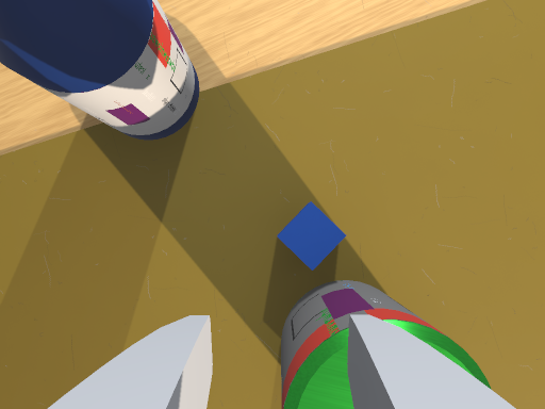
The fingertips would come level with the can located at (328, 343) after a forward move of 26 millimetres.
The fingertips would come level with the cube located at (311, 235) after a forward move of 114 millimetres.
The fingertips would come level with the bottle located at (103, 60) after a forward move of 52 millimetres.
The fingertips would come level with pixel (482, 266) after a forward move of 133 millimetres.
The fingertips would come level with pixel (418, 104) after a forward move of 161 millimetres.
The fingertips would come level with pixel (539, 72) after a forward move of 166 millimetres.
